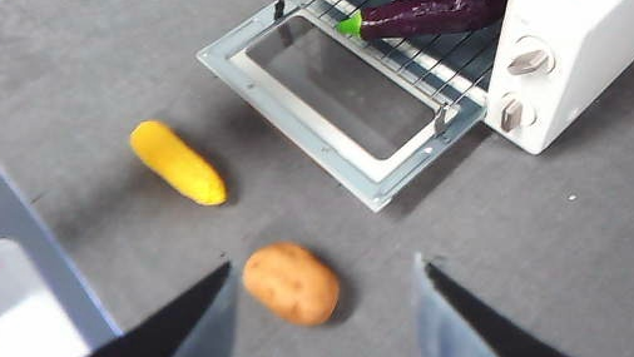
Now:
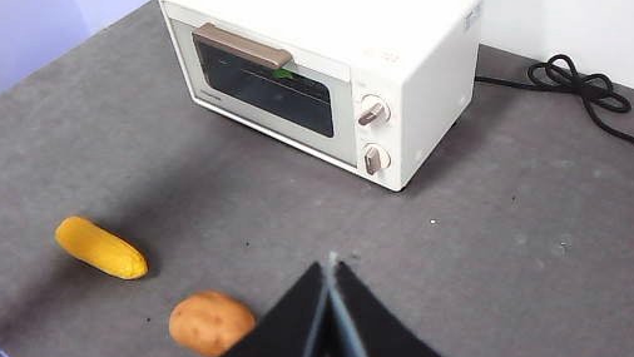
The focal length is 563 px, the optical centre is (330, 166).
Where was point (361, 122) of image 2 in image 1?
[511, 70]
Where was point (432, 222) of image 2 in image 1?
[571, 198]
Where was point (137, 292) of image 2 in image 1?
[213, 220]
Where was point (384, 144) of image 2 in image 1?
[532, 99]
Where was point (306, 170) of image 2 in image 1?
[421, 102]
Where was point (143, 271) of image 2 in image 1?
[221, 199]
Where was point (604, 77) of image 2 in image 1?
out of view
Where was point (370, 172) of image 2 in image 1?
[505, 127]
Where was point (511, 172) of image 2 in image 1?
out of view
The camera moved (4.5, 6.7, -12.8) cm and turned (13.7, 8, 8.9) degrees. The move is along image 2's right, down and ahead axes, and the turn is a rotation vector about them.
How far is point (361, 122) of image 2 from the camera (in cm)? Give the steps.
Same point in image 1: (511, 70)
Lens distortion: small
Corrected for the turn = (511, 70) rotated by (-13.7, -8, -8.9) degrees = (419, 187)
Parallax in y = 187 − 122 = 65 px
Pixels from centre = 187 − 166 = 21 px
Depth = (focal length × move down − pixels from centre × move ahead) ÷ parallax = (563 × 6.7 − 21 × (-12.8)) ÷ 65 = (3772.1 − (-268.8)) ÷ 65 = 4040.9 ÷ 65 = 62.2 cm
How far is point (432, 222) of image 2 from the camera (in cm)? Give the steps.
Same point in image 1: (571, 198)
Lens distortion: small
Corrected for the turn = (571, 198) rotated by (-13.7, -8, -8.9) degrees = (502, 300)
Parallax in y = 300 − 222 = 78 px
Pixels from centre = 300 − 166 = 134 px
Depth = (focal length × move down − pixels from centre × move ahead) ÷ parallax = (563 × 6.7 − 134 × (-12.8)) ÷ 78 = (3772.1 − (-1715.2)) ÷ 78 = 5487.3 ÷ 78 = 70.4 cm
